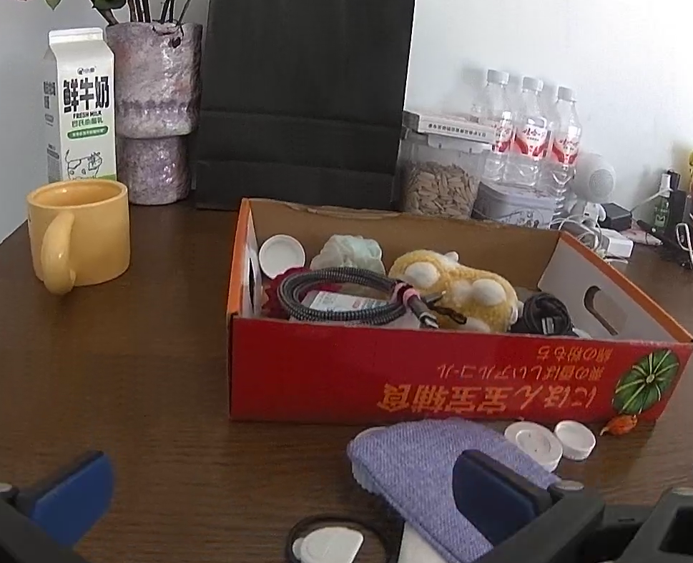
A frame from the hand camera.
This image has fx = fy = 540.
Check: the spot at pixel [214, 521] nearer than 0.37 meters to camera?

Yes.

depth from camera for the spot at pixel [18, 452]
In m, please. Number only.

0.245

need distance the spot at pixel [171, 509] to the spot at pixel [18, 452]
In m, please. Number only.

0.099

